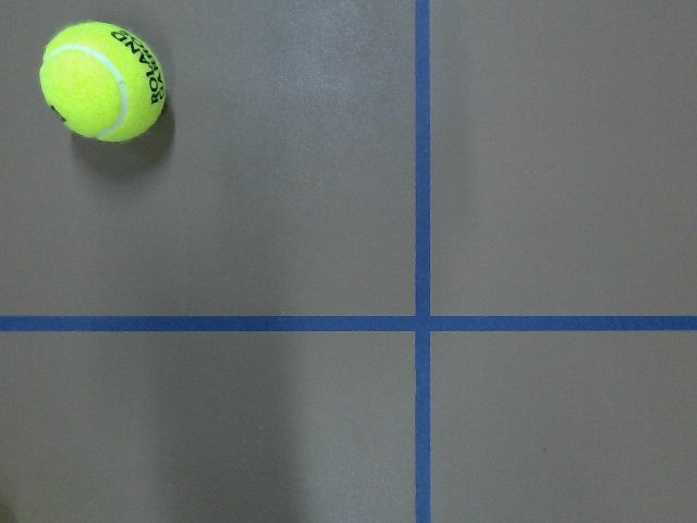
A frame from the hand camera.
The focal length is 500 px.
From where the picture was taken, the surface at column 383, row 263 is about 34 cm away.
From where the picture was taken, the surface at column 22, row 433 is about 33 cm away.
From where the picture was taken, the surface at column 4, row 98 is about 34 cm away.
